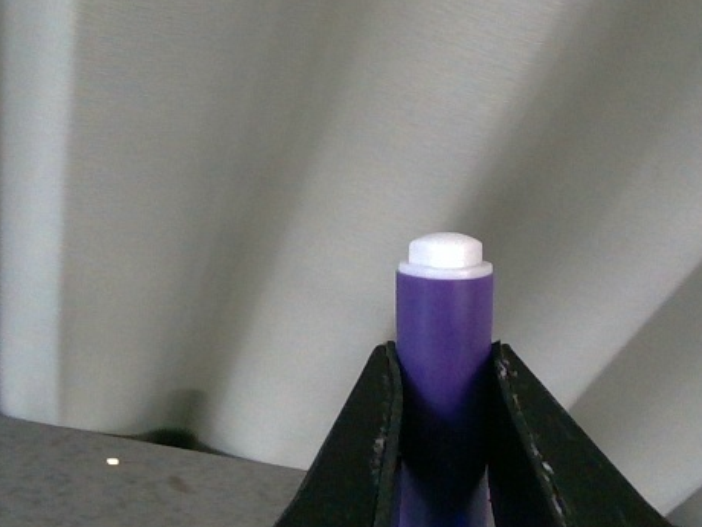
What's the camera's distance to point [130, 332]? Roughly 37.3 centimetres.
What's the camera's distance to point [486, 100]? Roughly 25.6 centimetres.
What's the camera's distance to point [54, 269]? Roughly 32.2 centimetres.
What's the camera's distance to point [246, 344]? Roughly 40.3 centimetres.
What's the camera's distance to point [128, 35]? Roughly 24.4 centimetres.
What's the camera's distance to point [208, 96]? Roughly 27.8 centimetres.
